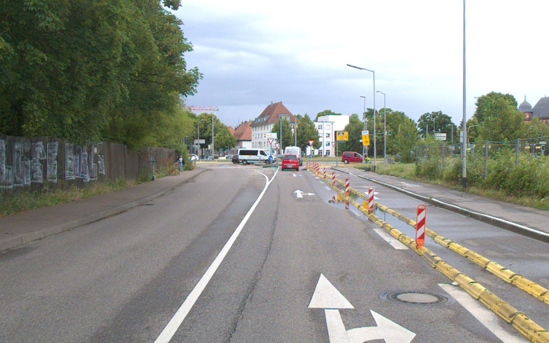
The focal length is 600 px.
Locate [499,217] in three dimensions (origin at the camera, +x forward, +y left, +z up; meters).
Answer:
(14.63, -5.53, -1.08)

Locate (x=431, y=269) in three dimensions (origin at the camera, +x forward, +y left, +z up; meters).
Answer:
(7.94, -2.09, -1.24)

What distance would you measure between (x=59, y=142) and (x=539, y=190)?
15627mm

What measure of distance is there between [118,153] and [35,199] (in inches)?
496

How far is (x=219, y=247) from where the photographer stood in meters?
9.75

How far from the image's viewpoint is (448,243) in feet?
33.5

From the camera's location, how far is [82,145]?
22.8 metres

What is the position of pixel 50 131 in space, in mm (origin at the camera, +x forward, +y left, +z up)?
(19759, 7256, 1224)

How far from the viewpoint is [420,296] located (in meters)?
6.38

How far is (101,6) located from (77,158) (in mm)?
11036

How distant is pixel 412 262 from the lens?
8576 millimetres

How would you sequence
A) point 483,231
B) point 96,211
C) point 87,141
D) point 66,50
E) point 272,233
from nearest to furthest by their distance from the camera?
1. point 272,233
2. point 483,231
3. point 66,50
4. point 96,211
5. point 87,141

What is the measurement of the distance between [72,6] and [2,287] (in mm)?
7614

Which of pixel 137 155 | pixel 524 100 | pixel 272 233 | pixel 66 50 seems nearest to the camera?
pixel 272 233

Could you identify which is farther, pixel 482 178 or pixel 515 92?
pixel 515 92

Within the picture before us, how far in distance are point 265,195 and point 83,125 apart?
22.7ft

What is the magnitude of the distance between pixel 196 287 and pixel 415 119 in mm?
72585

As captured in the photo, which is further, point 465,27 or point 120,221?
point 465,27

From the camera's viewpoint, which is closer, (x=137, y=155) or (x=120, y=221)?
(x=120, y=221)

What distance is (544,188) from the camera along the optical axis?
18.2 metres

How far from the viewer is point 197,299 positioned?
624 centimetres

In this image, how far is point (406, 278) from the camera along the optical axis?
724 centimetres

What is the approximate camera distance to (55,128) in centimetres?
2017
